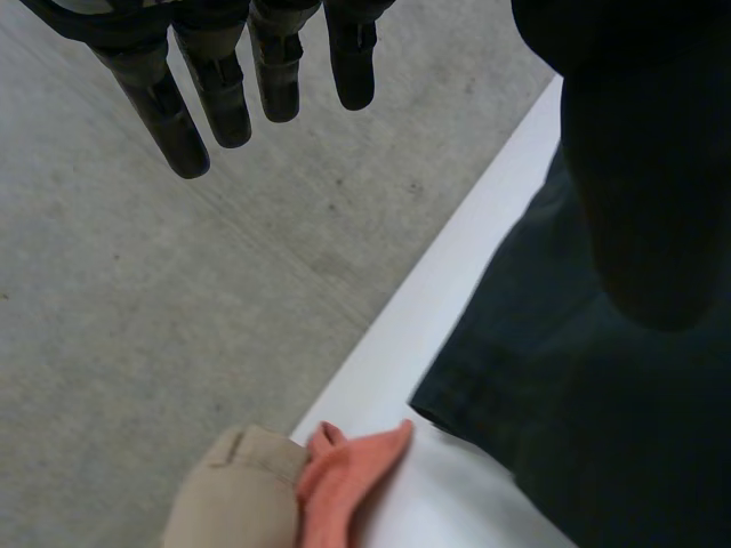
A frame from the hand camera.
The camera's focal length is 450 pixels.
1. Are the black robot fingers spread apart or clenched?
The black robot fingers are spread apart.
2. Is the surface at column 499, row 518 farther from the camera than the surface at column 182, row 335? (Y/N)
N
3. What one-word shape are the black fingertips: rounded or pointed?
Rounded
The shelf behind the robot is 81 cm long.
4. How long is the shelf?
The shelf is 81 cm long.
5. between the surface at column 254, row 126 and the surface at column 302, row 470 which is further from camera
the surface at column 254, row 126
6. From the surface at column 318, row 309, how far is the pink cloth at column 348, row 474?
299 mm
7. Estimate how far from the lens the pink cloth at column 348, row 474 is.
359 mm
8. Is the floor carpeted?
No, it's bare and grey.
